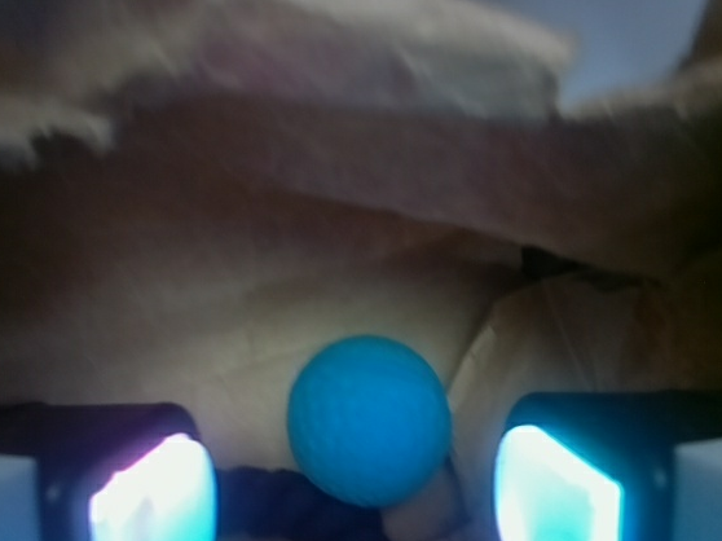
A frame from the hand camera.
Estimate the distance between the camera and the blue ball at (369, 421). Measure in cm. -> The depth of the blue ball at (369, 421) is 9.1 cm.
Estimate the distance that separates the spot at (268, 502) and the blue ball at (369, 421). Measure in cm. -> Between the spot at (268, 502) and the blue ball at (369, 421), the distance is 4.0 cm.
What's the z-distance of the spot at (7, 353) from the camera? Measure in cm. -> The spot at (7, 353) sits 10.3 cm from the camera.
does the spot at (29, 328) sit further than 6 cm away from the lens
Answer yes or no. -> Yes.
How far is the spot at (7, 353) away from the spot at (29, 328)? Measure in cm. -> A straight line from the spot at (7, 353) to the spot at (29, 328) would be 1.1 cm long.
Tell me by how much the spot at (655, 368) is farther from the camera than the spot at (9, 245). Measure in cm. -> With the spot at (9, 245) set to zero depth, the spot at (655, 368) sits at 3.9 cm.
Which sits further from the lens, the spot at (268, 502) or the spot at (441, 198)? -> For the spot at (441, 198) versus the spot at (268, 502), the deeper object is the spot at (268, 502).
